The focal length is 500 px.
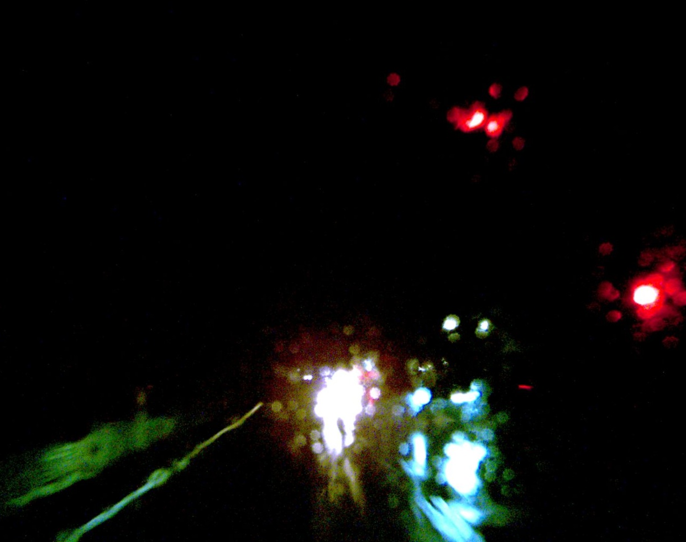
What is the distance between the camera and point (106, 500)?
5877 millimetres

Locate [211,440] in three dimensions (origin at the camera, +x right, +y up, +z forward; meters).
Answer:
(-3.14, -3.96, 11.41)

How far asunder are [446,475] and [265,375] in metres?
53.7

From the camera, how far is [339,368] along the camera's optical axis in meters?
47.3

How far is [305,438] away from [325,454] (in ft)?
8.17

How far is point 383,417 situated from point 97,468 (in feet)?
151

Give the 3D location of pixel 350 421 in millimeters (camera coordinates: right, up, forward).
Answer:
(264, -4851, 15889)

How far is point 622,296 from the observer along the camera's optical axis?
35.7m

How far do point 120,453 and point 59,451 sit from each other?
183 cm

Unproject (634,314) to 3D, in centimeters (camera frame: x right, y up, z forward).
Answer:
(609, -91, 1079)

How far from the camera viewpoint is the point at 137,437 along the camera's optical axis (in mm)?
8206

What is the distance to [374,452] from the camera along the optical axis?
9.90m

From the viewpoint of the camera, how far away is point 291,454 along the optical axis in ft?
31.8

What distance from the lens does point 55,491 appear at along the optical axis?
5.54 metres

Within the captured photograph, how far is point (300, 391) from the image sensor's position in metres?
36.3

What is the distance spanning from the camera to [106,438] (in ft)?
23.8
